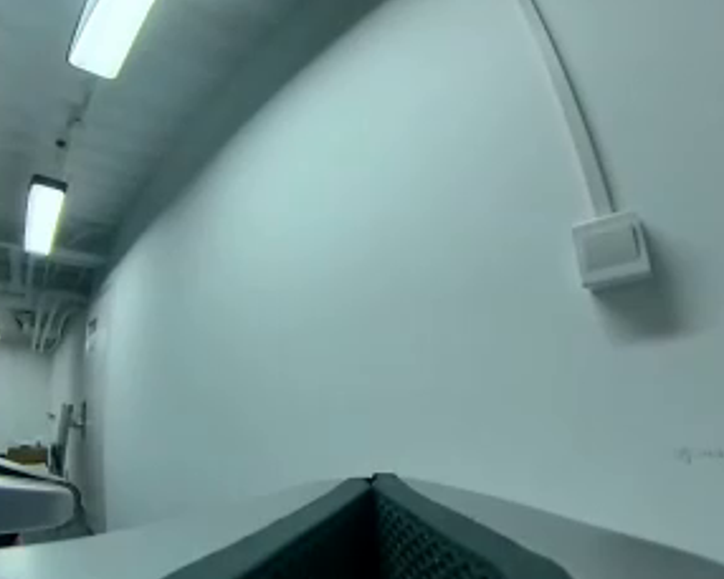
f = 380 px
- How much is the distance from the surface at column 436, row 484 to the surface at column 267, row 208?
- ~87.7 centimetres
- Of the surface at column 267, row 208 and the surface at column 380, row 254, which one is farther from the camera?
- the surface at column 267, row 208
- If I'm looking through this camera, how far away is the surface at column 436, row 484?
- ~56.9 centimetres
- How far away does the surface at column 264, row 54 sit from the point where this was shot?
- ~138.0 centimetres
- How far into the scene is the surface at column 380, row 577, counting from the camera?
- ~9.6 centimetres
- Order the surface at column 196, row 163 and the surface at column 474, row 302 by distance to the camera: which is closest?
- the surface at column 474, row 302
